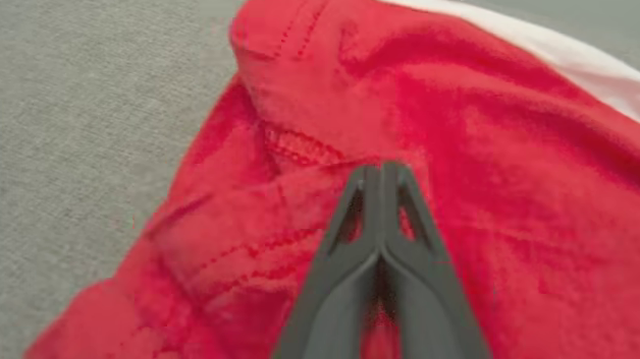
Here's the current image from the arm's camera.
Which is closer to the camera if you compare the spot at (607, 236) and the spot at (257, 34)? The spot at (607, 236).
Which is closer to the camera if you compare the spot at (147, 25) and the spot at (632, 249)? The spot at (632, 249).
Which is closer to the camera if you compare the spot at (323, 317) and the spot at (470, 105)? The spot at (323, 317).
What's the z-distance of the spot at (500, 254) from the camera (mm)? 103 mm.
